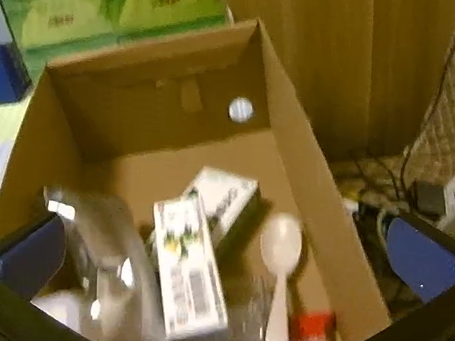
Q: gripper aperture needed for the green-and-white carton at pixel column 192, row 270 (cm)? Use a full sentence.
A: The estimated width of the green-and-white carton at pixel column 192, row 270 is 4.0 cm.
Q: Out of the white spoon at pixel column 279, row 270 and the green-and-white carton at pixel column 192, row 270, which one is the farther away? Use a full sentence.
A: Comparing the green-and-white carton at pixel column 192, row 270 and the white spoon at pixel column 279, row 270, the more distant object is the white spoon.
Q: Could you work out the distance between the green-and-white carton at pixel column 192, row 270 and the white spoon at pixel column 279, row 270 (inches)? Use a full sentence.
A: Taking depth into account, the green-and-white carton at pixel column 192, row 270 and the white spoon at pixel column 279, row 270 are 3.3 in apart.
